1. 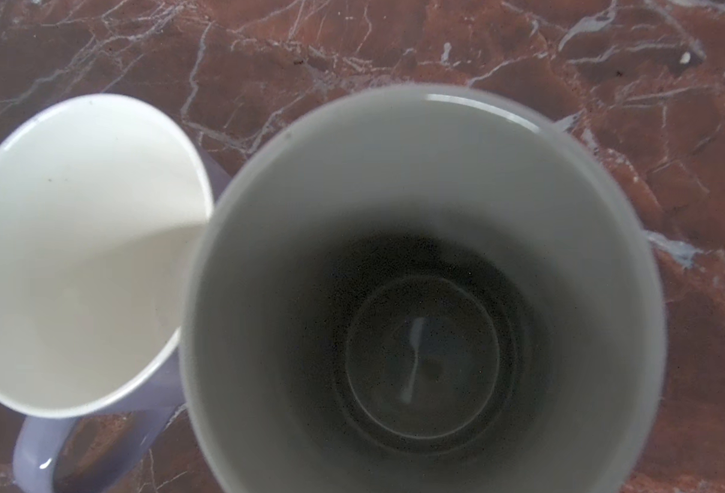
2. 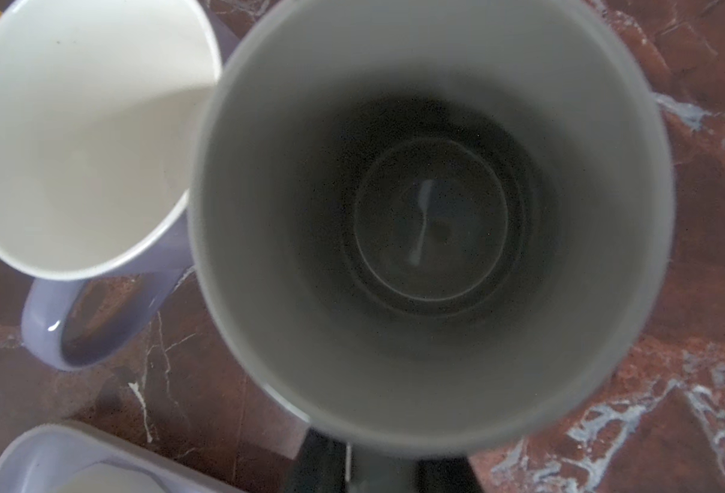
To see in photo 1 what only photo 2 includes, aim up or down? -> down
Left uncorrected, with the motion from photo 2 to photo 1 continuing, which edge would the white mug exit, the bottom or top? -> bottom
